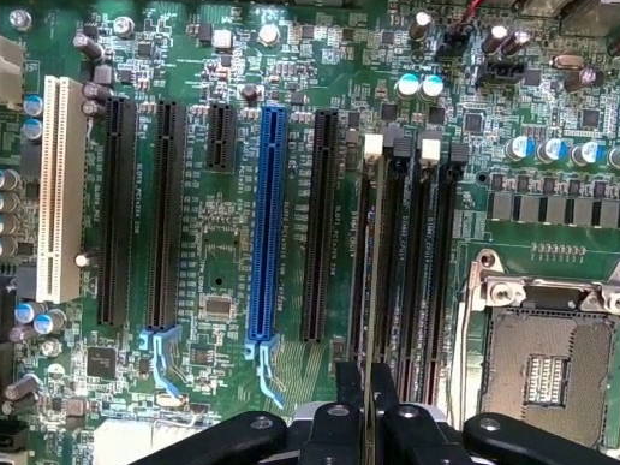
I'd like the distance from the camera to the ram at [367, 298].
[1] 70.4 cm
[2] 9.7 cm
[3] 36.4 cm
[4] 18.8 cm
4
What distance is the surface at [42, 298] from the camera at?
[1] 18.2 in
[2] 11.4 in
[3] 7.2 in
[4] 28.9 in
3
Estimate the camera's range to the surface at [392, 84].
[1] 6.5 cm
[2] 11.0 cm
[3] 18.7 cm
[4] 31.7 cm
3
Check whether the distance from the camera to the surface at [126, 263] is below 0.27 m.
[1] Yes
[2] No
1
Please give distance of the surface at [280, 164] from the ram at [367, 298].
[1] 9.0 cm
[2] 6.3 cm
2
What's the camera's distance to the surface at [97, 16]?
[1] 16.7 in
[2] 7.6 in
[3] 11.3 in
2
